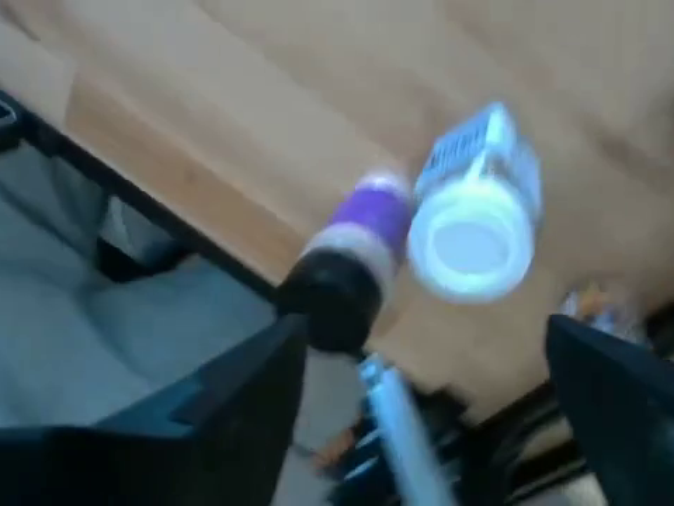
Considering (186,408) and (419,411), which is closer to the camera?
(186,408)

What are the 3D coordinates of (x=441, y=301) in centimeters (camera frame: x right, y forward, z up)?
(7.2, 30.7, -3.3)

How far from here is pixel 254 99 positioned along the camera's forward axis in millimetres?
276

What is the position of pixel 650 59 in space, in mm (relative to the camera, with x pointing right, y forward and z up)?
(145, 195, 89)

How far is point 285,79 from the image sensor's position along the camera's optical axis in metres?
0.263

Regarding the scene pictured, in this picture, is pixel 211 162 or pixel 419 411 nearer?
pixel 211 162

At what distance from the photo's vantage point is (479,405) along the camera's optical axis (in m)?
0.346

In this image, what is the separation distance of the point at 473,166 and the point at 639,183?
122mm

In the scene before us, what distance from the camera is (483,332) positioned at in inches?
12.12

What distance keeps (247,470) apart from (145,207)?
31.2 cm

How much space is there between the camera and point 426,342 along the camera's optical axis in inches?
13.00

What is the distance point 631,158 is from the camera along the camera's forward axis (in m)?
0.219

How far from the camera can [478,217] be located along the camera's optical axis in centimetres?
15.4

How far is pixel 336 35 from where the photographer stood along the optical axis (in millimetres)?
241

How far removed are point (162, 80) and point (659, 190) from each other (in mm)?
292

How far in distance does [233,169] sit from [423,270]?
0.180 metres

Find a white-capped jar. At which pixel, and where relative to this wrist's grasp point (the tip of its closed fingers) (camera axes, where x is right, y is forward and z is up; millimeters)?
[473, 225], offset (26, 49, 29)

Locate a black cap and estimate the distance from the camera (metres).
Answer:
[343,267], 0.192 metres

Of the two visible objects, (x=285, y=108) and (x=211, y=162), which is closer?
(x=285, y=108)
